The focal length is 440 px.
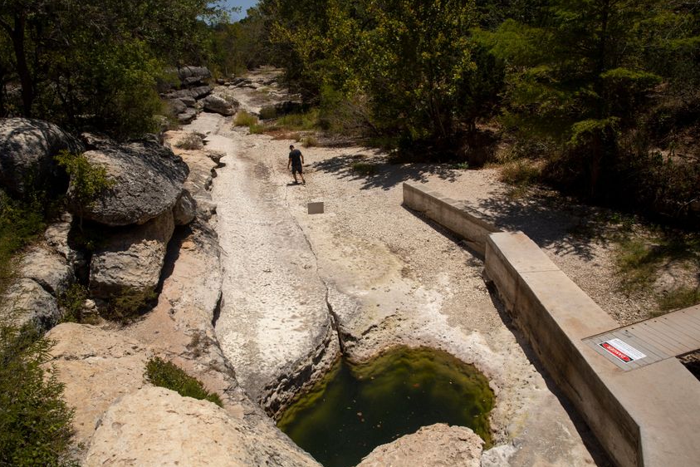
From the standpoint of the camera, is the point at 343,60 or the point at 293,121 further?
the point at 293,121

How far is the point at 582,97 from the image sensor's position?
1038cm

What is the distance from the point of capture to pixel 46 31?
10763mm

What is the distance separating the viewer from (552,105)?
11177 millimetres

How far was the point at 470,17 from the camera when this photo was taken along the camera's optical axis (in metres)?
15.4

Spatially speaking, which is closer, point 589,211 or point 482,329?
point 482,329

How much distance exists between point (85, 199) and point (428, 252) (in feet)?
24.5

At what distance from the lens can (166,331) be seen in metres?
7.47

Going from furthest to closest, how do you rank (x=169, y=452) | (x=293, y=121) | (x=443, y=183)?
1. (x=293, y=121)
2. (x=443, y=183)
3. (x=169, y=452)

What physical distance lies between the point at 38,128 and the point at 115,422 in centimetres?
680

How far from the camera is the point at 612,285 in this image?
27.6 feet

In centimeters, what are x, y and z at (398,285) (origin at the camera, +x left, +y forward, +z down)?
(-108, 972, 114)

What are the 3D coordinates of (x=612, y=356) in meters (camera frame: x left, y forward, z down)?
(-3.41, 5.75, 1.60)

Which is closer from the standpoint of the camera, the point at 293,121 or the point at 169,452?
the point at 169,452

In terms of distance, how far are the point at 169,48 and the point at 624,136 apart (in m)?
12.3

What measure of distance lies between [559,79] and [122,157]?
1004cm

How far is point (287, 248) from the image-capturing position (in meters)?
11.5

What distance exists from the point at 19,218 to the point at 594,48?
39.9 ft

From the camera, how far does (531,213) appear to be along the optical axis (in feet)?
37.8

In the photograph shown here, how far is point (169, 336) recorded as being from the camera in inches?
290

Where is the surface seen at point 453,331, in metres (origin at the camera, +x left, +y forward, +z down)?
(-1.96, 8.35, 1.85)

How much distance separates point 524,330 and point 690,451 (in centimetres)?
345

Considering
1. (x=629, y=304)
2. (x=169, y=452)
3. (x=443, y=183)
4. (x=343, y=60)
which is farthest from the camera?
(x=343, y=60)
